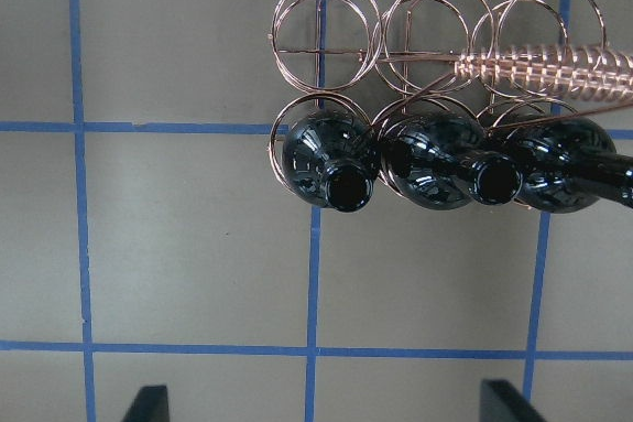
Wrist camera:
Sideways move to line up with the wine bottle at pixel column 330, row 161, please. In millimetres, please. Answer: right by 16
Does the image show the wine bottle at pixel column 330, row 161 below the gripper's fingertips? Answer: no
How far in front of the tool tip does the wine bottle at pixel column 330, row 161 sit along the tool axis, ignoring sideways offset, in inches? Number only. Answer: 6
